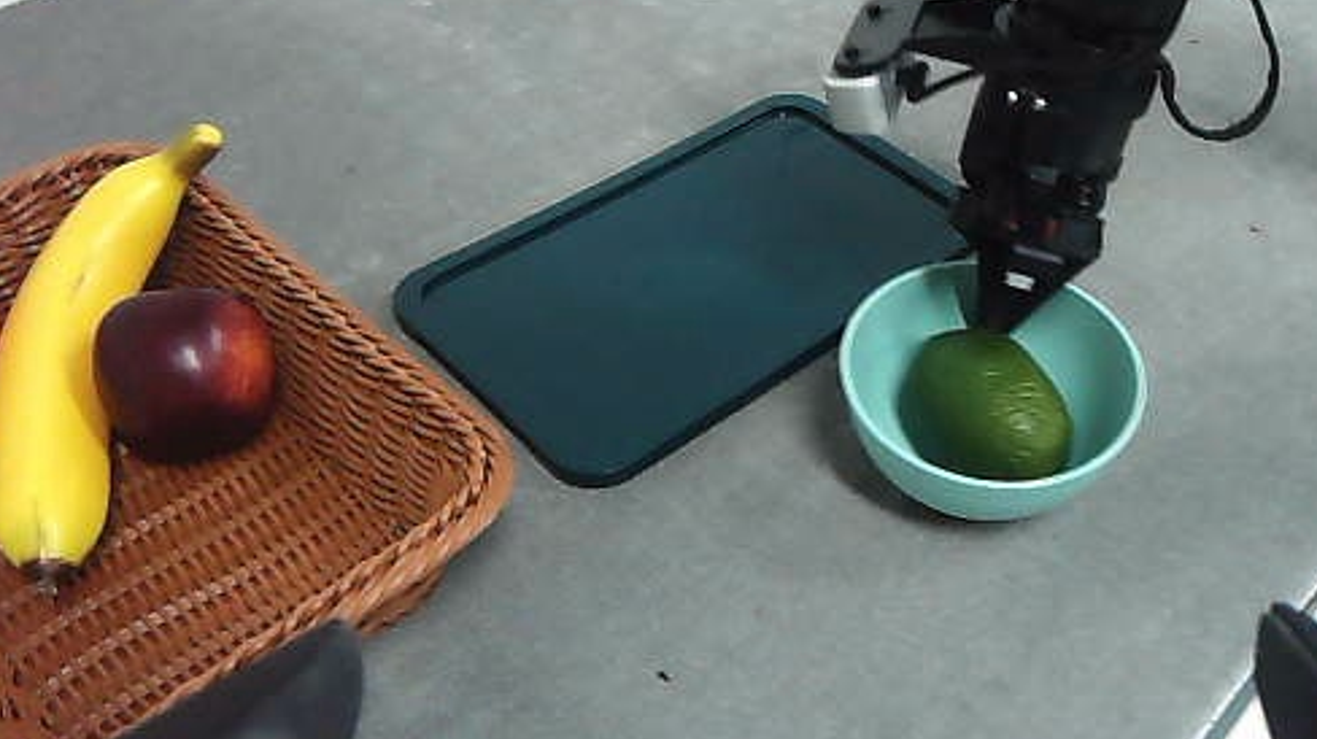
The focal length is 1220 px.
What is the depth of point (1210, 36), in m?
0.784
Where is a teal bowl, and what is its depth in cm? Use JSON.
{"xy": [1097, 454], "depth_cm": 48.2}
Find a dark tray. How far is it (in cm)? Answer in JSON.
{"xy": [657, 276], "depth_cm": 59.5}
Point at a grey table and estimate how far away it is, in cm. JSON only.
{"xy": [738, 648], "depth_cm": 45.6}
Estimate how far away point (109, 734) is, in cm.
41.3
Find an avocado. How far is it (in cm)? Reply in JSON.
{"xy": [986, 403], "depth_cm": 48.4}
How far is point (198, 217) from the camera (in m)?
0.529
